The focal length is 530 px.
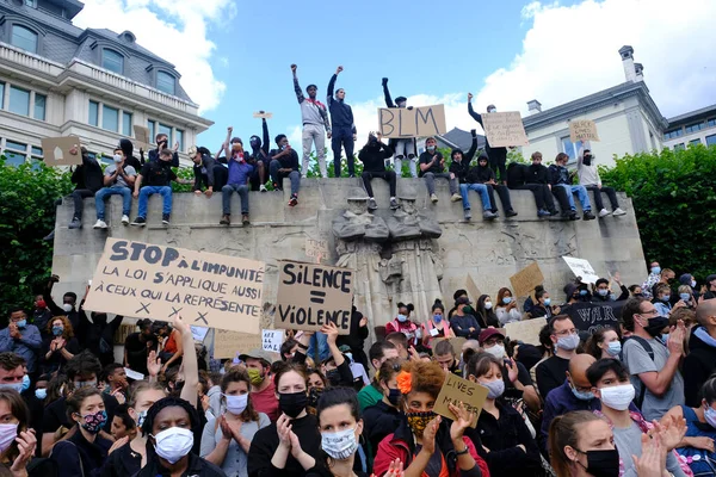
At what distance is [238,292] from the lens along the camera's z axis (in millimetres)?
6695

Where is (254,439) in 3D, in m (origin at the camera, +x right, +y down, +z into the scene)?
(-0.77, 1.50, 3.98)

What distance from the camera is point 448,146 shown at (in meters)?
45.9

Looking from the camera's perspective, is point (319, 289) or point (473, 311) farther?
point (473, 311)

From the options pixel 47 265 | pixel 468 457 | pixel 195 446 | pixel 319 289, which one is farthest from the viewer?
pixel 47 265

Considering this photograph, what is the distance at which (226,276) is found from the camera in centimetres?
668

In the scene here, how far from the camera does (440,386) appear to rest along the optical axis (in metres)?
3.82

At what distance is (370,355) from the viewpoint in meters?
6.09

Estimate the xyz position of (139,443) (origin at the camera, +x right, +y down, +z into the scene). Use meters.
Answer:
(-1.70, 1.59, 4.14)

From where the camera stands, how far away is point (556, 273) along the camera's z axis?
50.1 ft

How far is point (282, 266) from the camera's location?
23.6 feet

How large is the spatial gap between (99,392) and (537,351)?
17.1 feet

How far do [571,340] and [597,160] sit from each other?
145ft

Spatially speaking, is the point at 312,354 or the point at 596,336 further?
the point at 312,354

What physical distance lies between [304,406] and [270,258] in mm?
9593

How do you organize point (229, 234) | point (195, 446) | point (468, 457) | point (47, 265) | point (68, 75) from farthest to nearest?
1. point (68, 75)
2. point (47, 265)
3. point (229, 234)
4. point (195, 446)
5. point (468, 457)

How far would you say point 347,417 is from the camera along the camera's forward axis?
3.50 metres

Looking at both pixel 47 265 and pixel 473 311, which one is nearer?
pixel 473 311

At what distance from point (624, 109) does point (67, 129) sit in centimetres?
4331

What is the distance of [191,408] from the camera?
12.3 feet

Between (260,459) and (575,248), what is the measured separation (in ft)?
44.8

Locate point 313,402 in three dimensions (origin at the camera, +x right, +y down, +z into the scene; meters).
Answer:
(-0.39, 1.42, 4.60)

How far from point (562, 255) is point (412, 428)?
506 inches
